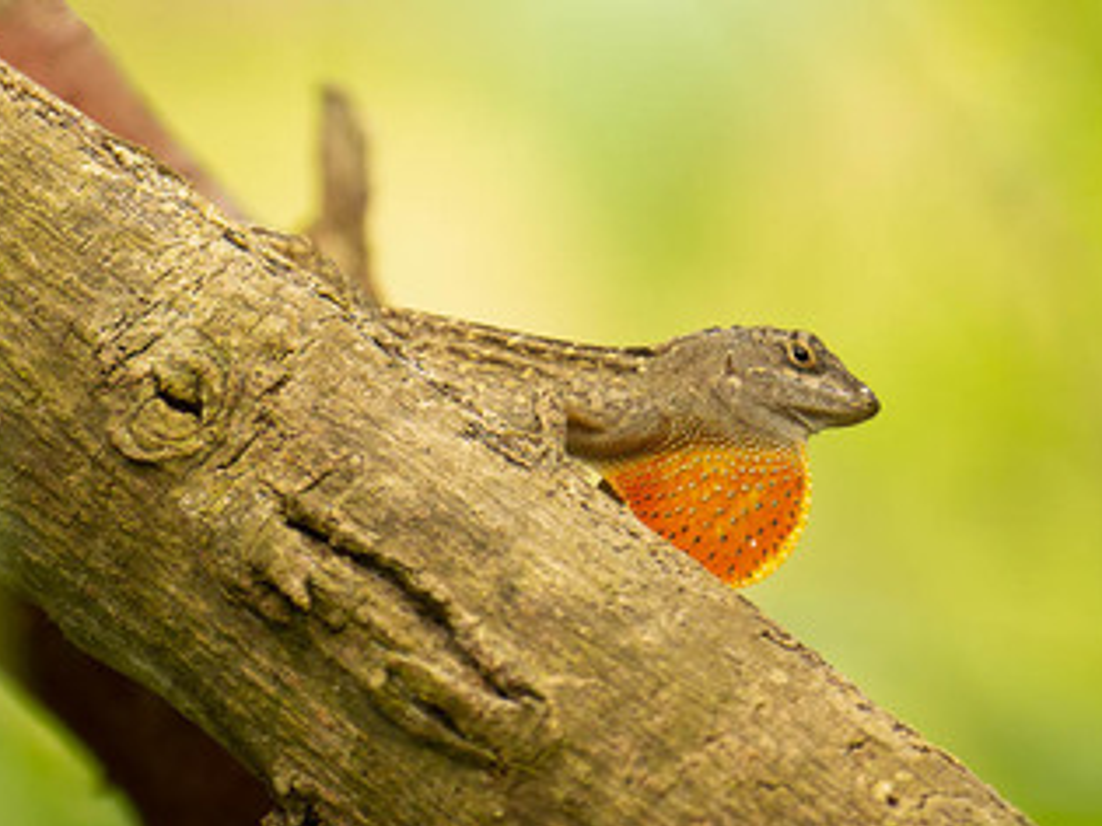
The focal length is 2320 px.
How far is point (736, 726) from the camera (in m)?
0.179
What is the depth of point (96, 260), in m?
0.191
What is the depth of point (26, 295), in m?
0.190
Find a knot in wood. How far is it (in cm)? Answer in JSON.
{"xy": [169, 400], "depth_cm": 18.7}
